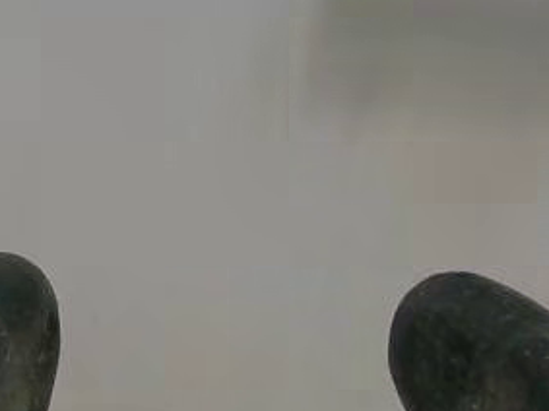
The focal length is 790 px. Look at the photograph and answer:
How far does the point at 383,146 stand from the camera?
232mm

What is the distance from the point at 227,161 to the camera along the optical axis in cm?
24.0

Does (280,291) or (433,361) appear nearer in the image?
(433,361)

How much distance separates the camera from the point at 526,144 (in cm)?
22.7

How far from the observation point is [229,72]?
0.744 ft

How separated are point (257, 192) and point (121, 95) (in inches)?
1.98

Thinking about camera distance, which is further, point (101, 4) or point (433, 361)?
point (101, 4)

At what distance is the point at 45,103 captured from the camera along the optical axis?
237mm

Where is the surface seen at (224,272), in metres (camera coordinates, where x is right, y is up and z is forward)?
(-0.017, -0.022, 0.257)

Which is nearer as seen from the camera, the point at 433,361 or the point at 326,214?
the point at 433,361

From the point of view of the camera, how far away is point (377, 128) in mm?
230

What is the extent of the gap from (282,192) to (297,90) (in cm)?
3.3

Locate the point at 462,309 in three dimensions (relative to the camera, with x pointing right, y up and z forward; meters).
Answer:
(0.021, -0.012, 0.092)

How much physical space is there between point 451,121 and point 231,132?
2.41 inches

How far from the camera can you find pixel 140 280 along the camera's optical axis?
263 millimetres

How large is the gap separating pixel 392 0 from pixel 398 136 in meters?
0.038

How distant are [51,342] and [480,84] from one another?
0.505ft

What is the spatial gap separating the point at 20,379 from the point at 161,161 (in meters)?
0.165

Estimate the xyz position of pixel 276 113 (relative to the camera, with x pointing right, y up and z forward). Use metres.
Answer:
(0.000, 0.027, 0.231)

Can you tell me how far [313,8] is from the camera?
0.215 meters

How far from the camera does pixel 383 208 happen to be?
241 mm
